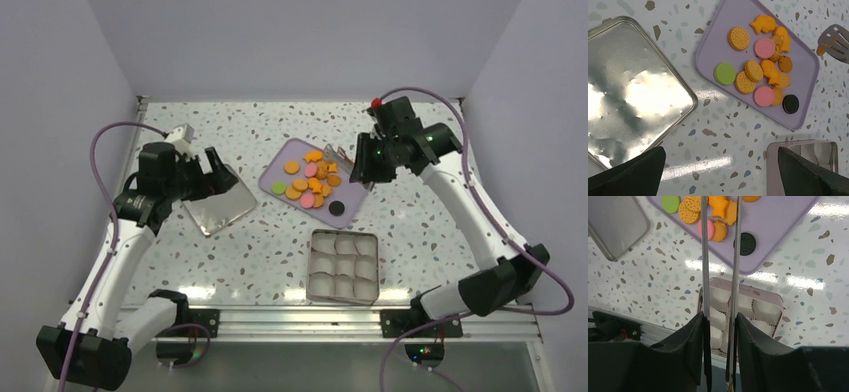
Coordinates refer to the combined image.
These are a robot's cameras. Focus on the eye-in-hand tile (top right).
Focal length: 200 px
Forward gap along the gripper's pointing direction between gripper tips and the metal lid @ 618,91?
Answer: About 15.1cm.
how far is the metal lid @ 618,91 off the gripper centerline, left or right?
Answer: 16.5cm to the left.
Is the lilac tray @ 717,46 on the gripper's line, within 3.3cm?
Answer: No.
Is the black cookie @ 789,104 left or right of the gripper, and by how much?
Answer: 14.9cm to the right.
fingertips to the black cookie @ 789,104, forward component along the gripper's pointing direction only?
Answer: About 25.0cm.
